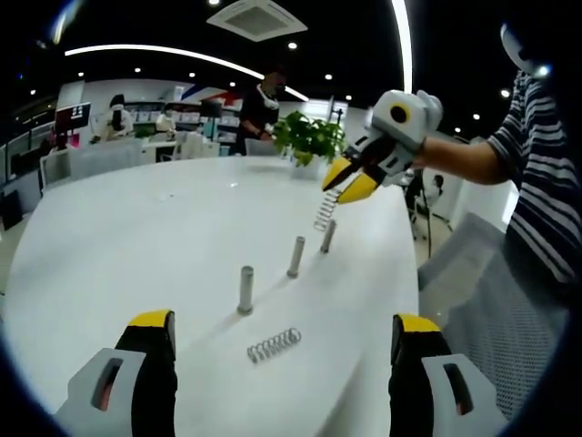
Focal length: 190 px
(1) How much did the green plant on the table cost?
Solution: I can't tell the plant's price from a photo.
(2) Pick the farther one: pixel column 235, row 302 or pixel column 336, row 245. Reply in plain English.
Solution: Pixel column 336, row 245 is deeper.
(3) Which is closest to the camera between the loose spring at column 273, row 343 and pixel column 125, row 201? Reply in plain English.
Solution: Closer: the loose spring at column 273, row 343
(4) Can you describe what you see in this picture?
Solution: A white table in an office holds upright metal posts, a coil spring and a green plant, while a person in a striped top works a yellow-tipped gripper over the posts and other people are in the background.
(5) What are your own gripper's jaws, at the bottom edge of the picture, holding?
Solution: Nothing, they are open
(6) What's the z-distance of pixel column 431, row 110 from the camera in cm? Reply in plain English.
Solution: Approximately 15 cm.
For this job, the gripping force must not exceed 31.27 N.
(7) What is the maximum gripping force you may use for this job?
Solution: The maximum gripping force is 31.27 N.
